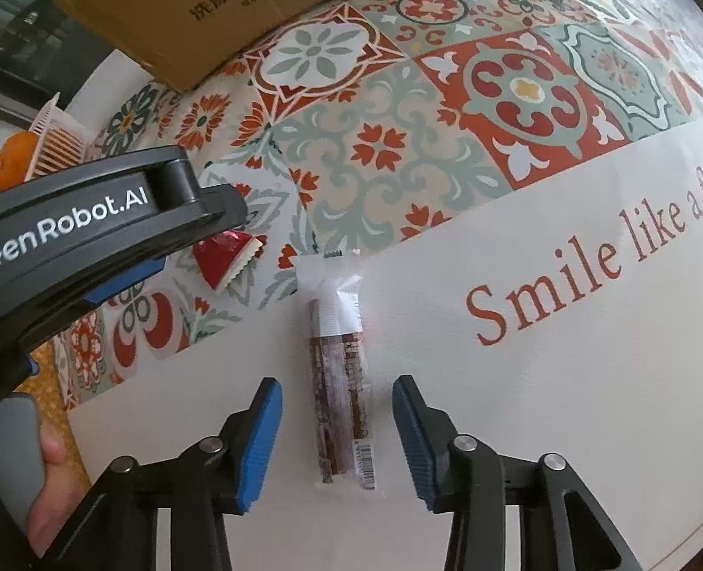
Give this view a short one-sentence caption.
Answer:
A gripper's open jaws hover around a wrapped brown stick on a white and floral-patterned surface.
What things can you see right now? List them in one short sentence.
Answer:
I can see a clear-wrapped brown stick, a small red packet, part of a cardboard box, a basket with something orange in it, and part of a person's hand.
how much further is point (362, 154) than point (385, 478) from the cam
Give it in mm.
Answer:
About 24 millimeters
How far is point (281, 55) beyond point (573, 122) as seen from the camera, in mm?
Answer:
About 56 millimeters
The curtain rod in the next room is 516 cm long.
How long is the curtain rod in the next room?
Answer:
The curtain rod in the next room is 516 cm long.
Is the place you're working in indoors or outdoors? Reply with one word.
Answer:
Indoors
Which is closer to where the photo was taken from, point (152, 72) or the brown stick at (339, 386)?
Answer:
The brown stick at (339, 386)
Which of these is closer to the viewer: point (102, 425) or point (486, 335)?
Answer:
Point (486, 335)
